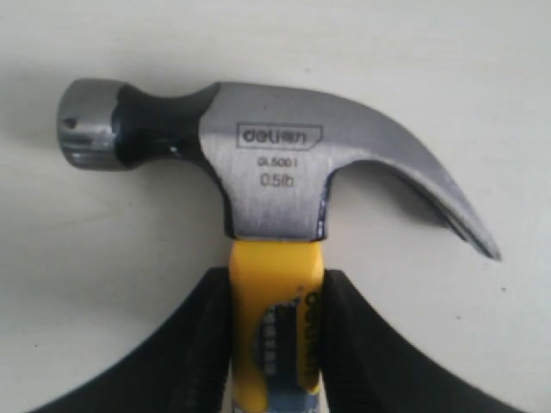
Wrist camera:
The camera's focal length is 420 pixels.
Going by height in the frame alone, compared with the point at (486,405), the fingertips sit higher.
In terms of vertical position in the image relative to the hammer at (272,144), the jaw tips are further down.
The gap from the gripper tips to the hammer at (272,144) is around 2.1 inches.
